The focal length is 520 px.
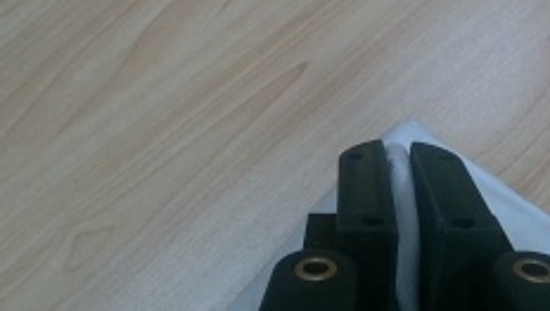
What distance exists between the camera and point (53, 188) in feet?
0.671

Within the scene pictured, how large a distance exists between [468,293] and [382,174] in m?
0.028

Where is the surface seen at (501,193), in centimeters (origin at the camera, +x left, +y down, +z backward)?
(-7.3, 1.2, -15.8)

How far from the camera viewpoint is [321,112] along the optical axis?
0.187 meters

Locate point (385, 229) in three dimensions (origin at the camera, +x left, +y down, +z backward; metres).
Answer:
(-0.017, 0.011, -0.077)

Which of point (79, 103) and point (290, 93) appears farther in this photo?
point (79, 103)

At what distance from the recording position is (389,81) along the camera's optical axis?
0.185 metres

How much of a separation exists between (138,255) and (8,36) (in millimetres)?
126

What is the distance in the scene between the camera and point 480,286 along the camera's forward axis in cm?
7.2

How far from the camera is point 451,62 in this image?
0.595 ft

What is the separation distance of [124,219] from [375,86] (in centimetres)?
10.2

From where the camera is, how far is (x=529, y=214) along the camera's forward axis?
0.152 meters

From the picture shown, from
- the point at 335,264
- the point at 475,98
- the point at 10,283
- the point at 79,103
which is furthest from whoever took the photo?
the point at 79,103

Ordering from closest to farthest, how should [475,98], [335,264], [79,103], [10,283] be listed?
[335,264] → [475,98] → [10,283] → [79,103]

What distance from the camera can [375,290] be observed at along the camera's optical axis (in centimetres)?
7.8

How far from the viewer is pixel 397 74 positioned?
0.185 metres

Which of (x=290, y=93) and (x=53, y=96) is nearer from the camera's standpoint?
(x=290, y=93)

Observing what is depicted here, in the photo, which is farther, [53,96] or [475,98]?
[53,96]

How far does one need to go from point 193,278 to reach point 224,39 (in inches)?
3.74

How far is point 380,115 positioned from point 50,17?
156mm

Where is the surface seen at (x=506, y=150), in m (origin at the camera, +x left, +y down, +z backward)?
(-0.077, -0.002, -0.164)

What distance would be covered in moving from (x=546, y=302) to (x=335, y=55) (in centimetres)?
14.8

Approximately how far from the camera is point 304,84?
0.194 meters
